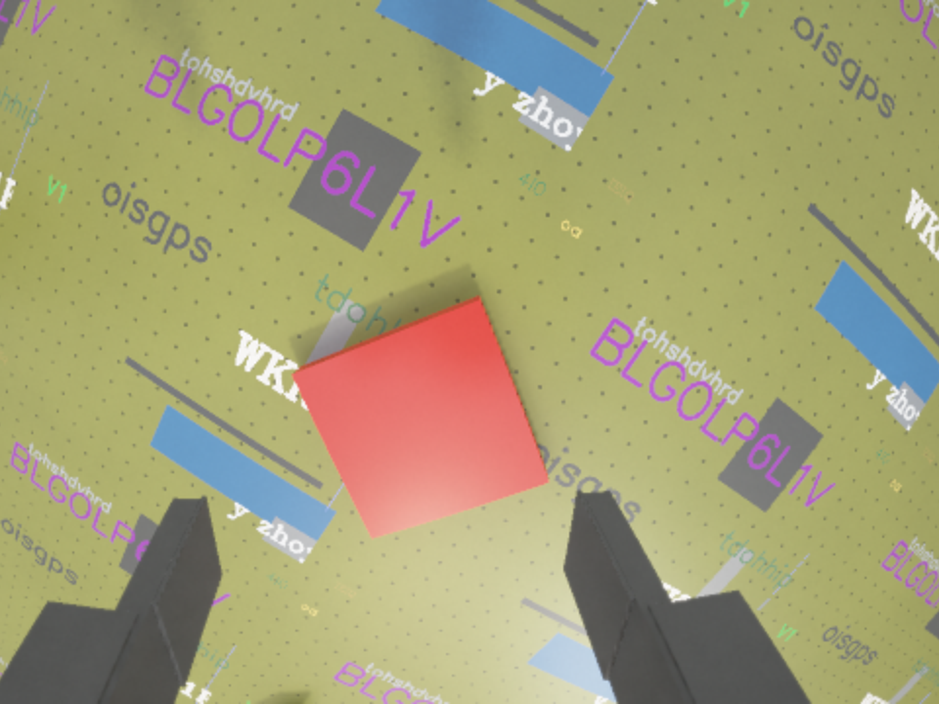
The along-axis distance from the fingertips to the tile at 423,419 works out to 7.1cm.
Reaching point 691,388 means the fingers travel 9.5cm to the right, 0.1cm up and 6.8cm forward.
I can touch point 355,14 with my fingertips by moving 1.0cm to the left, 11.0cm up and 9.3cm forward.
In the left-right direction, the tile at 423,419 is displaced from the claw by 1.0cm to the right.
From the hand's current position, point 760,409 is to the right.
